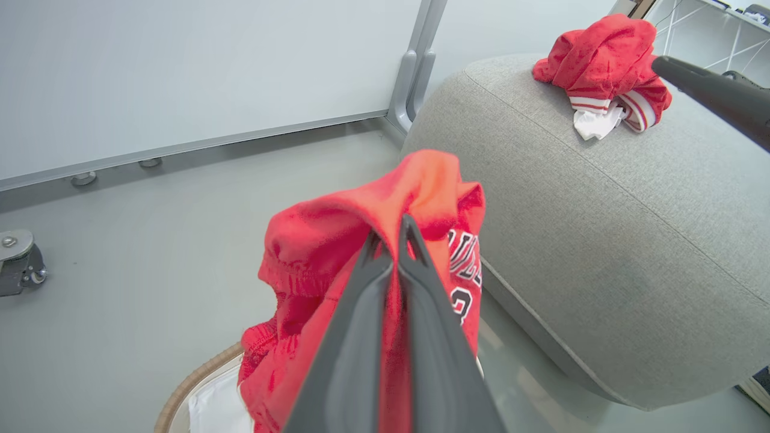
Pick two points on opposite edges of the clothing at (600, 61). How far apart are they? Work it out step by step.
Real size: about 13.8 cm
Edges: (553, 45), (664, 84)
Size in the image = sqrt((664 - 553)^2 + (84 - 45)^2) = 118 px
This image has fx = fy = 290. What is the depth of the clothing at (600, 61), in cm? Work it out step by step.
Depth = focal length * real size / size in the image = 290 * 13.8 / 118 = 33.9 cm
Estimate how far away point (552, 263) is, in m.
0.389
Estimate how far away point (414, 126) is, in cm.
52.5
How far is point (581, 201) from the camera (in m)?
0.351
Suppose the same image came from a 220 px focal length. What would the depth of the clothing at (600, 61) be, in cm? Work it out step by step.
Depth = focal length * real size / size in the image = 220 * 13.8 / 118 = 25.7 cm
